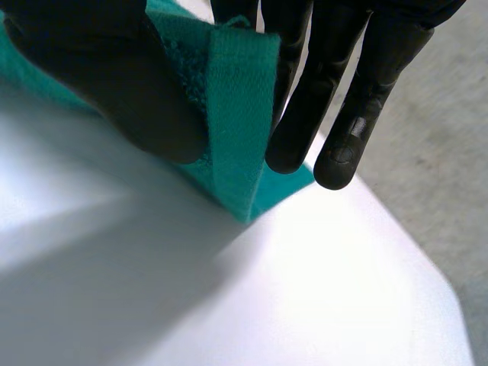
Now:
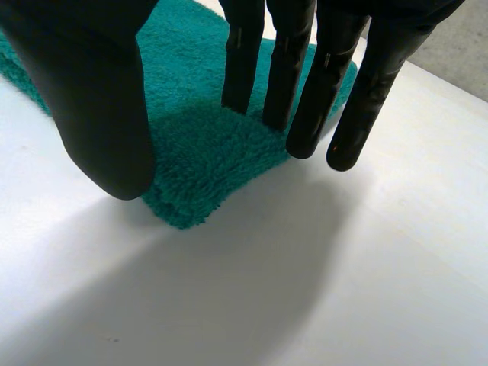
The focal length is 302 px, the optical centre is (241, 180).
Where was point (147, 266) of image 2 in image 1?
out of view
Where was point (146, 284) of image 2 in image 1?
out of view
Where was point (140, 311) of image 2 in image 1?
out of view
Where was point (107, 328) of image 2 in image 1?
out of view
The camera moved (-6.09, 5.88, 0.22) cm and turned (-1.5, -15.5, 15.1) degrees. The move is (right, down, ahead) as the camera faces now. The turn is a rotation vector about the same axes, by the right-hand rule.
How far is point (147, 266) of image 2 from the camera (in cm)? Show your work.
Match in image 1: out of view, so can't triangulate
Depth ≈ 16.3 cm
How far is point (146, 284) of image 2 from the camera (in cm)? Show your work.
Match in image 1: out of view, so can't triangulate
Depth ≈ 15.7 cm
